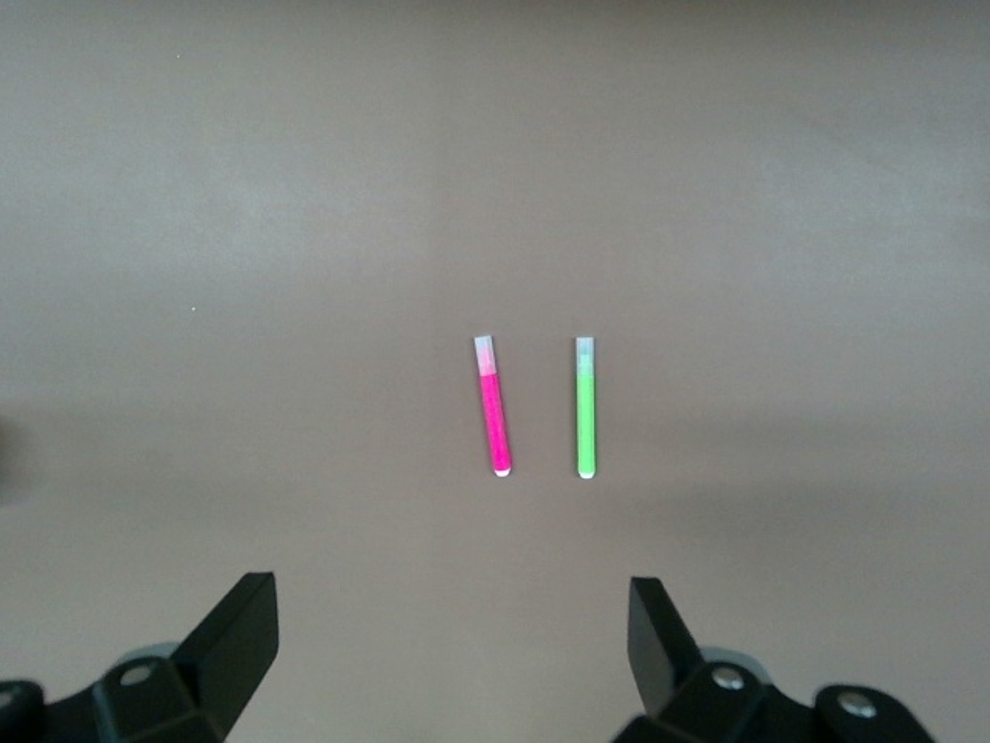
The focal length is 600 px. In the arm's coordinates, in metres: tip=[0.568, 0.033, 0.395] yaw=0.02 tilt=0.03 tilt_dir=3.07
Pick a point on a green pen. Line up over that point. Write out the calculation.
Green pen: at (582, 344)
Spot straight below the gripper: (496, 390)
Error right in the image ~ 0.079 m
Error up in the image ~ 0.042 m
Image right, in the arm's axes = (cos(yaw), sin(yaw)) = (cos(0.02), sin(0.02)) = (1.000, 0.020)
Image up, in the arm's axes = (-sin(yaw), cos(yaw)) = (-0.020, 1.000)
Move = error right * image right + error up * image up = 0.079 * (1.000, 0.020) + 0.042 * (-0.020, 1.000) = (0.078, 0.044) m
Goal = tip + move = (0.568, 0.033) + (0.078, 0.044) = (0.646, 0.077) m
Length of the move = sqrt(0.078**2 + 0.044**2) = 0.090 m
Lined up to begin with (within 0.02 m)? 0.090 >= 0.02, so no
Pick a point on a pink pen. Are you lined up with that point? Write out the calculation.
Pink pen: at (483, 344)
Spot straight below the gripper: (496, 390)
Error right in the image ~ -0.012 m
Error up in the image ~ 0.042 m
Image right, in the arm's axes = (cos(yaw), sin(yaw)) = (cos(0.02), sin(0.02)) = (1.000, 0.020)
Image up, in the arm's axes = (-sin(yaw), cos(yaw)) = (-0.020, 1.000)
Move = error right * image right + error up * image up = -0.012 * (1.000, 0.020) + 0.042 * (-0.020, 1.000) = (-0.013, 0.042) m
Goal = tip + move = (0.568, 0.033) + (-0.013, 0.042) = (0.555, 0.075) m
Length of the move = sqrt((-0.013)**2 + 0.042**2) = 0.044 m
Lined up (within 0.02 m)? 0.044 >= 0.02, so no
